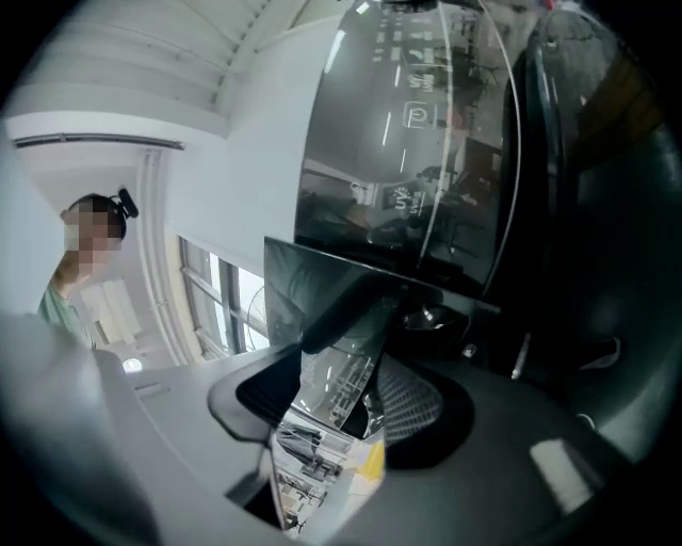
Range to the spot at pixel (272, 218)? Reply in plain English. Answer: Estimated at 41.2 inches.
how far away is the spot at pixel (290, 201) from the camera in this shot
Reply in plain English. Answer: I'd say 38.0 inches.
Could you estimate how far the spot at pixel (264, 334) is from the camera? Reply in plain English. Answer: The camera is 71.4 inches from the spot at pixel (264, 334).
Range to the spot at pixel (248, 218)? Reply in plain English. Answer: About 44.5 inches.
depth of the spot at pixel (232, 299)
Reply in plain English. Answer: Approximately 74.5 inches.
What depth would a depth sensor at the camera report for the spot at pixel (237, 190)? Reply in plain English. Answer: 43.9 inches or so.
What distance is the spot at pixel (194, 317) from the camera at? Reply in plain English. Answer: It's 113.9 inches away.
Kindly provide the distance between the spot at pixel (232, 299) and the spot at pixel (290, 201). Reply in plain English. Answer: It comes to 65.5 inches.
